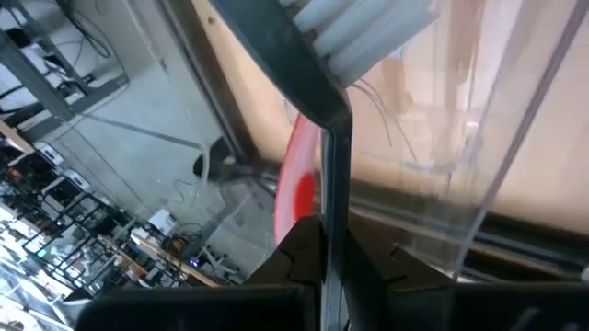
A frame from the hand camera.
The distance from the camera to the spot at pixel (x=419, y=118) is 19.5 centimeters.
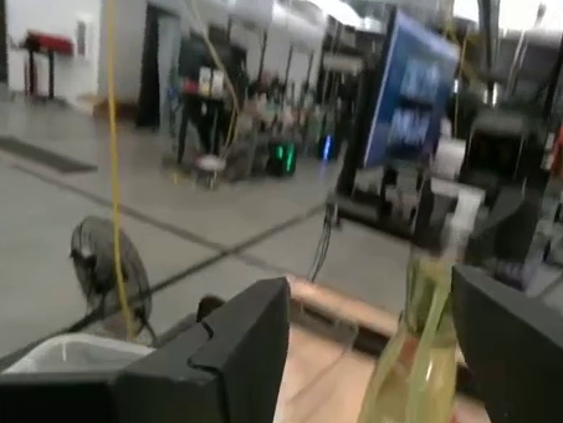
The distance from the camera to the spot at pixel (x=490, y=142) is 33.0 centimeters.
